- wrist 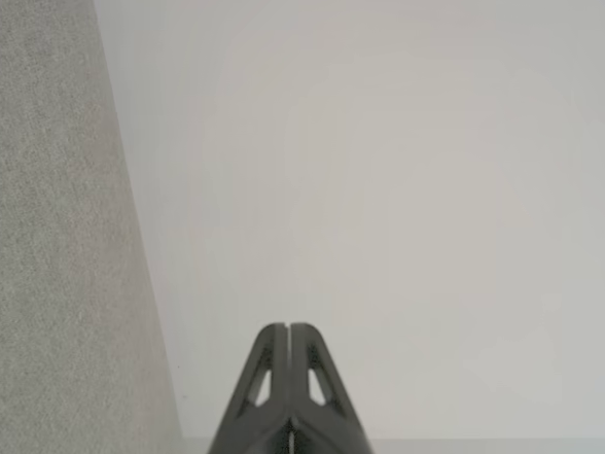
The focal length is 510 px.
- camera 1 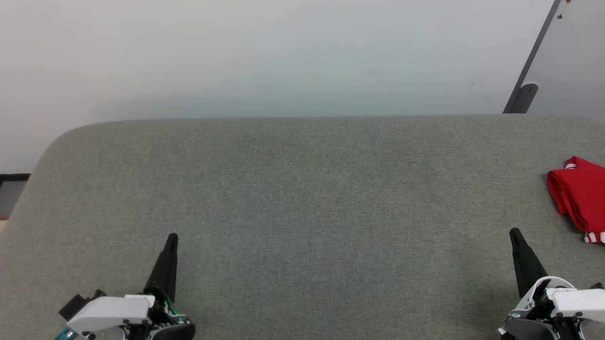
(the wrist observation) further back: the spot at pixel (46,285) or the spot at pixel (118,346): The spot at pixel (118,346)
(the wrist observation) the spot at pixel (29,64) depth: 10.1 inches
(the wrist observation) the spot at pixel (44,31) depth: 10.8 inches
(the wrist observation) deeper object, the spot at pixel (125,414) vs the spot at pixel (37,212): The spot at pixel (125,414)
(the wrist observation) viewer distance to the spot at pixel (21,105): 9.7 inches
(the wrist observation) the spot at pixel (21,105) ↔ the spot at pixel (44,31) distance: 2.2 inches
